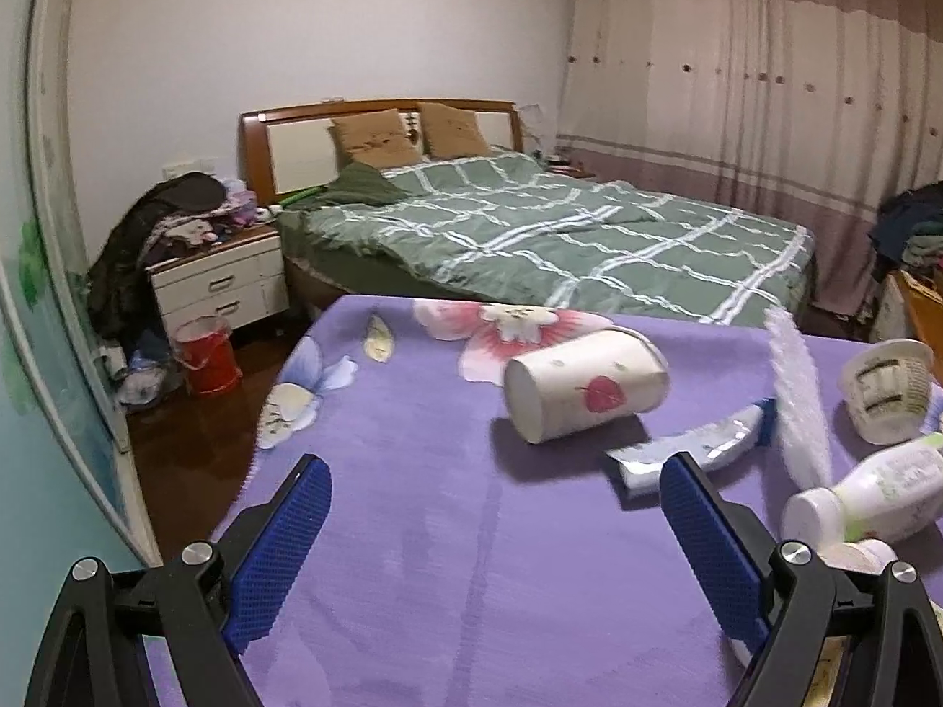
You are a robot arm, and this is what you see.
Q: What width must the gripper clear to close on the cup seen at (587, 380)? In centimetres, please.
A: About 5 cm, judging by the image.
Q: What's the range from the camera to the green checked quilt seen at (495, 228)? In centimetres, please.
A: The camera is 133 cm from the green checked quilt seen at (495, 228).
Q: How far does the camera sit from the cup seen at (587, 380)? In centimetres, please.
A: I'd say 25 cm.
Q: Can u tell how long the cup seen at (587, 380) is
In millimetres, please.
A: Maybe 102 mm.
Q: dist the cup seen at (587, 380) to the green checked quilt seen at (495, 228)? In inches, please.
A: 45 in
